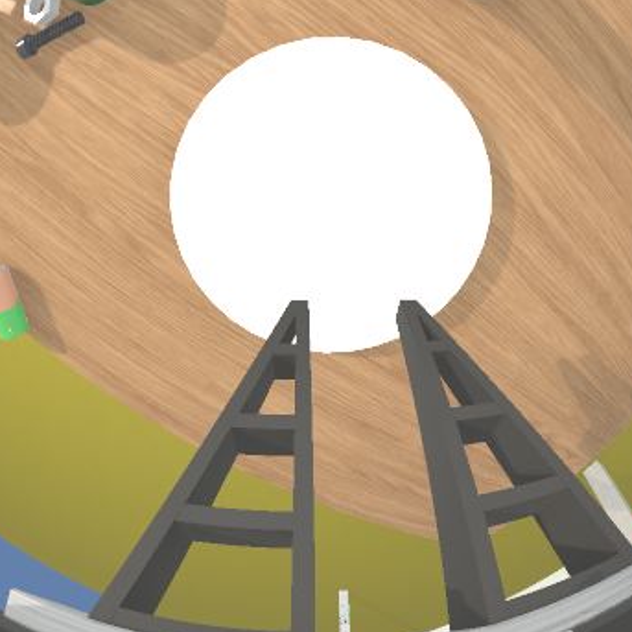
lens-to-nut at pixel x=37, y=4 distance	0.156m.
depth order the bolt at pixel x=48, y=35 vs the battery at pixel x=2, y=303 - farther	The battery.
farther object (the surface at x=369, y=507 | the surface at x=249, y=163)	The surface at x=369, y=507.
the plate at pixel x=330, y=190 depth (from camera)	0.238m.
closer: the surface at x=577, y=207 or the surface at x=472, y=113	The surface at x=472, y=113.
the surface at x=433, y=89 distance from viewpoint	0.191m.
